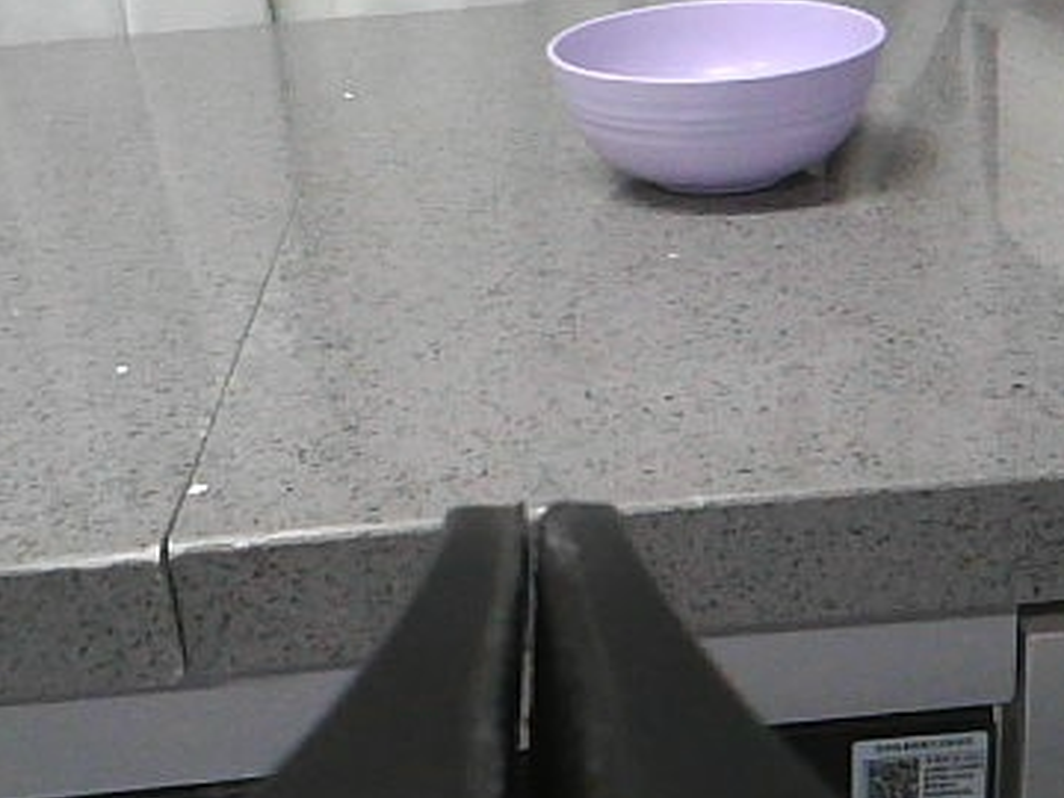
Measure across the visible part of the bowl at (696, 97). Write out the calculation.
Physical size ≈ 11.7 cm
Opposite edges: (566, 105), (869, 87)
Apparent size = √((869 - 566)² + (105 - 87)²) = 304 px
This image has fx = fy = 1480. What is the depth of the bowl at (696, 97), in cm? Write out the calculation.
Depth = focal length · physical size / apparent size = 1480 · 11.7 / 304 = 57.0 cm
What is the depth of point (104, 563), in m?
0.380
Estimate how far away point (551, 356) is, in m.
0.469
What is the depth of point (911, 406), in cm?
41.8
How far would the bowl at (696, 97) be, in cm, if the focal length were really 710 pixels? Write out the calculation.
Depth = focal length · physical size / apparent size = 710 · 11.7 / 304 = 27.3 cm
